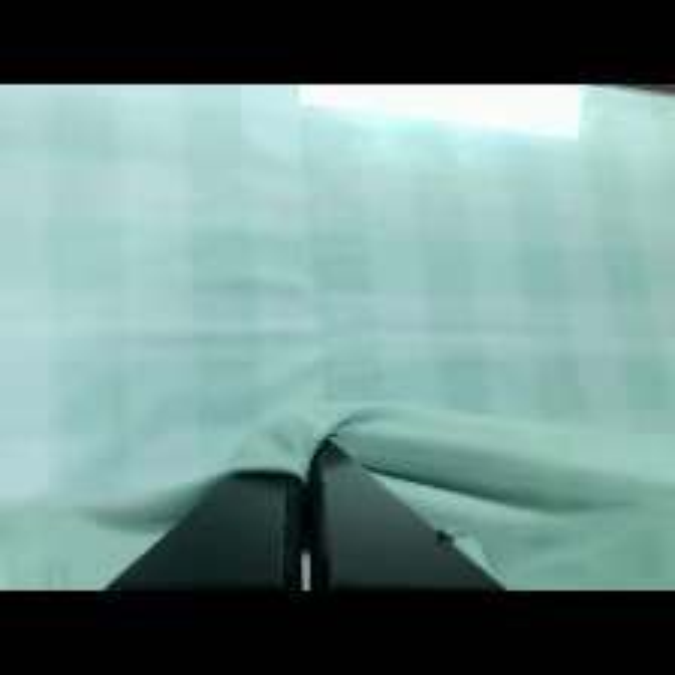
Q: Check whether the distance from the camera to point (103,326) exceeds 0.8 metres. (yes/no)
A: No.
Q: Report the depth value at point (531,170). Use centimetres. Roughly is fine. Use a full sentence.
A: Measured from the camera, point (531,170) is 53 centimetres away.
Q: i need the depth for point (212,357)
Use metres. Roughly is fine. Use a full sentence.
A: The estimated depth of point (212,357) from the camera is 0.41 metres.
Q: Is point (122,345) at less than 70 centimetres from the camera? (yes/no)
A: Yes.
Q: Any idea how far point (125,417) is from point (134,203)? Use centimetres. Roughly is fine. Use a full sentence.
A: distance from point (125,417) to point (134,203) is roughly 12 centimetres
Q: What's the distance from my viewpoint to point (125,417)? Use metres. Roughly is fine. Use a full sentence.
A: The distance from the camera to point (125,417) is 0.39 metres.
